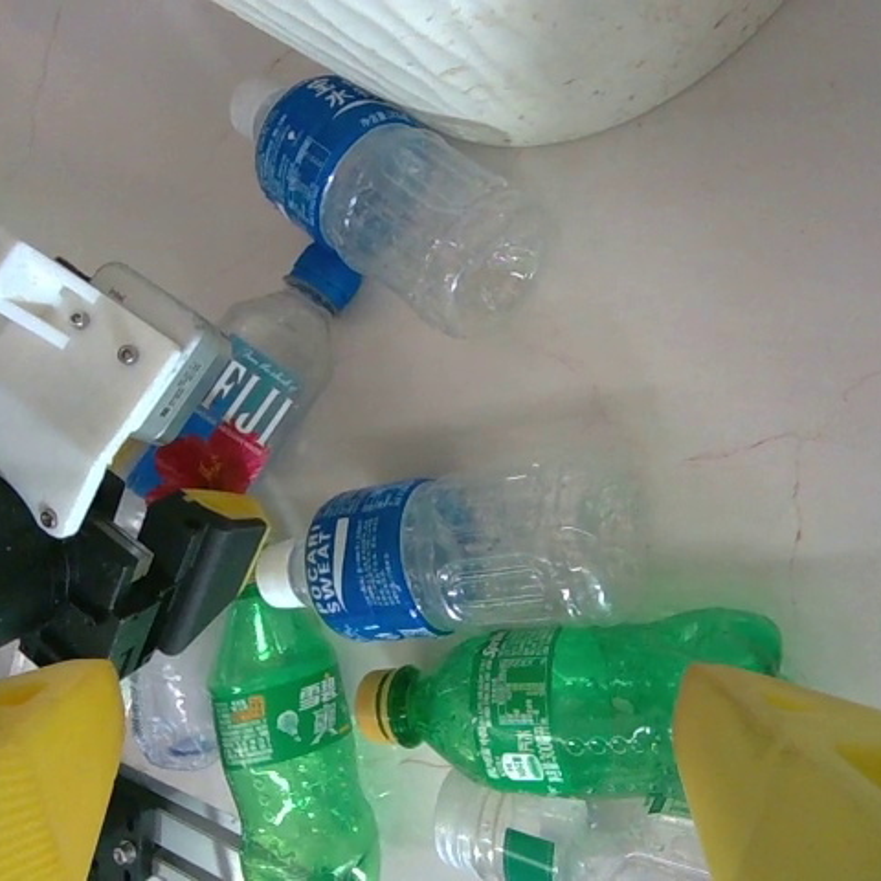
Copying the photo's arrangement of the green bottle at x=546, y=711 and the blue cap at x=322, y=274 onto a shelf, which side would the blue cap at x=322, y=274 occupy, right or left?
Left
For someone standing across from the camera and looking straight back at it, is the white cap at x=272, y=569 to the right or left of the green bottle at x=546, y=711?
Right
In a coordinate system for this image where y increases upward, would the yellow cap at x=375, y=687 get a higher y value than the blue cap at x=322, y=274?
No
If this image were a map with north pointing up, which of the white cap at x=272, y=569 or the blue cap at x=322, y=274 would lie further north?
The blue cap
